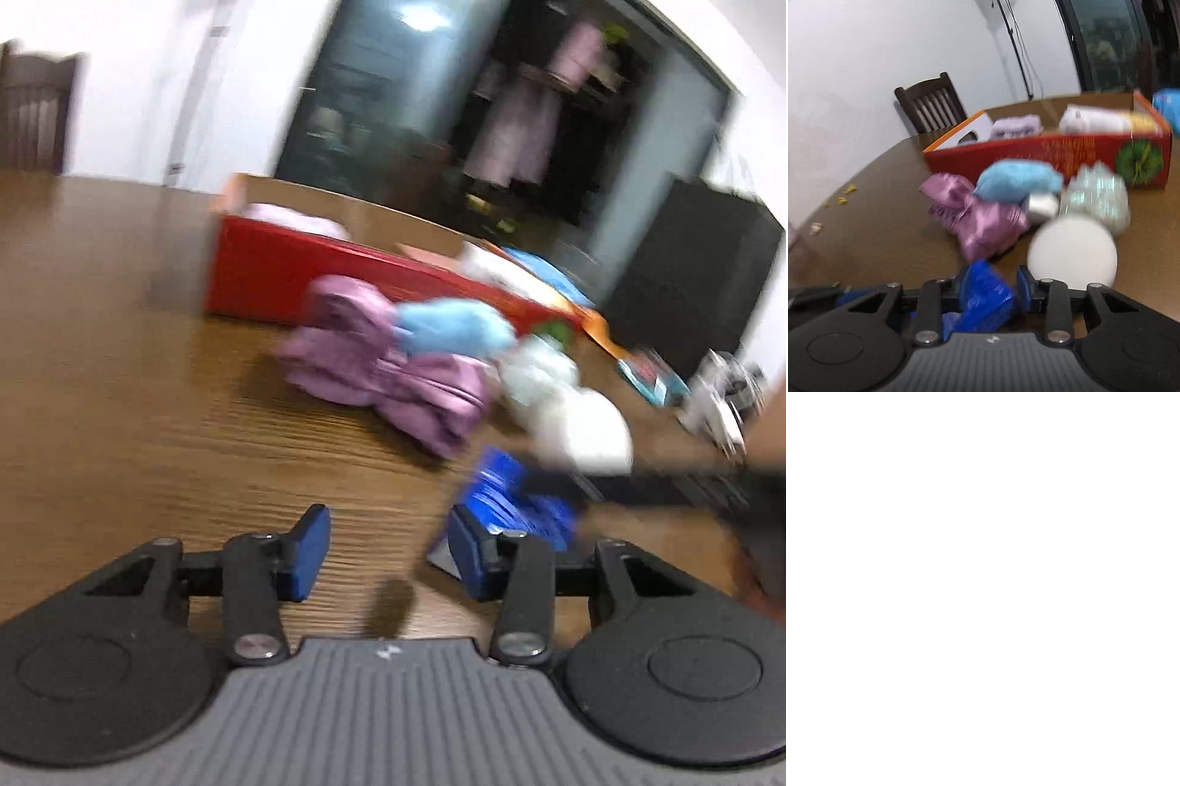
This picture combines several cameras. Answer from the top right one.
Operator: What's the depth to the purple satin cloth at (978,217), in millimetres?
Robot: 193
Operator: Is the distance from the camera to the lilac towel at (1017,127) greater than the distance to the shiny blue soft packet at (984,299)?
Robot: Yes.
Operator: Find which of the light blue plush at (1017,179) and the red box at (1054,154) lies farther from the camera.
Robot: red box
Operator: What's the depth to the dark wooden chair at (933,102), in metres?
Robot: 1.044
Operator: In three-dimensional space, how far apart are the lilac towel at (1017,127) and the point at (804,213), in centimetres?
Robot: 73.0
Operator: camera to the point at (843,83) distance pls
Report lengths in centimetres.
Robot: 67.2
